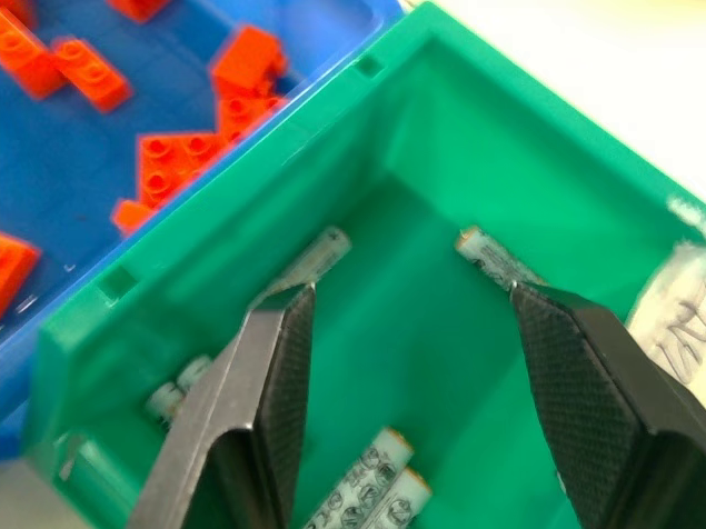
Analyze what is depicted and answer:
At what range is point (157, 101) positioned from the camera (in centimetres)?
21.2

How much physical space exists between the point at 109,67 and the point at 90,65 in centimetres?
1.3

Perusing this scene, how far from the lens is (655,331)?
127 millimetres

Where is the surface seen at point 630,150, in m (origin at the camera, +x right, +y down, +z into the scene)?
(0.088, -0.036, 0.138)

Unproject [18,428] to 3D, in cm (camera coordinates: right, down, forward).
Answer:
(-9.7, 4.7, 12.4)

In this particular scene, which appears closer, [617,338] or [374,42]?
[617,338]

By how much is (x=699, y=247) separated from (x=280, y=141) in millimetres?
130

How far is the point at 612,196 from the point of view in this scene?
5.62 inches

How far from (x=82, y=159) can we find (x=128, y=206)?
0.140 ft

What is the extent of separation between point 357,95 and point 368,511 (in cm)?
14.5

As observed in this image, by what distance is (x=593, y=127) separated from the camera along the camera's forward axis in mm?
140

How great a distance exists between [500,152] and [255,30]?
13.7cm

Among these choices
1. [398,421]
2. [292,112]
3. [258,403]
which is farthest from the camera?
[398,421]

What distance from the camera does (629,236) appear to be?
5.82 inches

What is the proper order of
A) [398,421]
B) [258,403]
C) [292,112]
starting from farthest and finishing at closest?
[398,421], [292,112], [258,403]

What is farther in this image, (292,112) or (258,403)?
(292,112)

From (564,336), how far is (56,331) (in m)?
0.110

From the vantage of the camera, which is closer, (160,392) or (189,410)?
(189,410)

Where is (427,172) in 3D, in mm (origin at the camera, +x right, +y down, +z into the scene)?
(35, -43, 205)

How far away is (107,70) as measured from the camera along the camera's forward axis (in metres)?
0.204

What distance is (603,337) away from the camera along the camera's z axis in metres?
0.071

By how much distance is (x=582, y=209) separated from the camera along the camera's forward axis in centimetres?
15.5

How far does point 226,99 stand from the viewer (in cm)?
21.1
